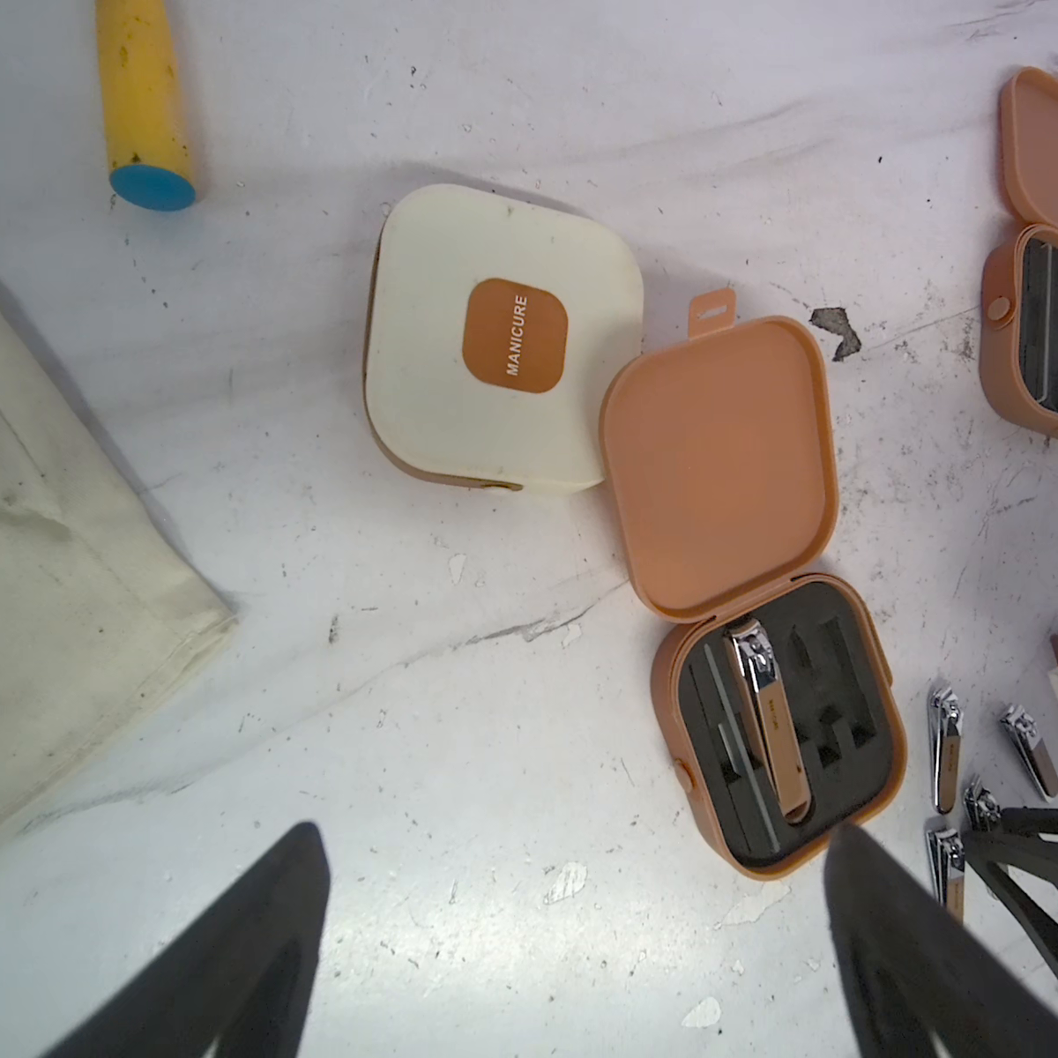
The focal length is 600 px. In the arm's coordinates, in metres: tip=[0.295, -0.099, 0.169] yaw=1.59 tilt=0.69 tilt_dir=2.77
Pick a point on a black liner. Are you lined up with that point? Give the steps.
Black liner: at (840, 724)
Where the gripper would land, going straight down: (471, 715)
Error right in the picture ~ 0.168 m
Error up in the picture ~ -0.009 m
Picture right, in the arm's axes = (cos(yaw), sin(yaw)) = (cos(1.59), sin(1.59)) = (-0.019, 1.000)
Picture up, in the arm's axes = (-sin(yaw), cos(yaw)) = (-1.000, -0.019)
Move = error right * picture right + error up * picture up = 0.168 * (-0.019, 1.000) + (-0.009) * (-1.000, -0.019) = (0.006, 0.168) m
New position = tip + move = (0.295, -0.099) + (0.006, 0.168) = (0.301, 0.069) m
Distance to move = sqrt(0.006**2 + 0.168**2) = 0.168 m
Lined up (within 0.02 m)? 0.168 >= 0.02, so no
